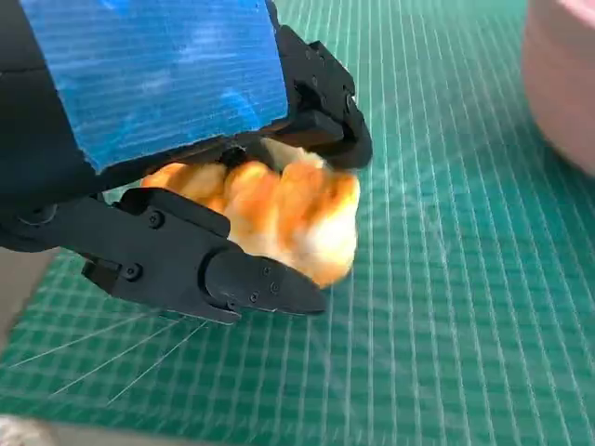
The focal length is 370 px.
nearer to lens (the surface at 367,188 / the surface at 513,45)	the surface at 367,188
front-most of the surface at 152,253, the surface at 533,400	the surface at 152,253
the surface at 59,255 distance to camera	20cm
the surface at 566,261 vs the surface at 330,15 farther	the surface at 330,15
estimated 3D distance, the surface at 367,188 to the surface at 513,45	22cm
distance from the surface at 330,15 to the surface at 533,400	36cm
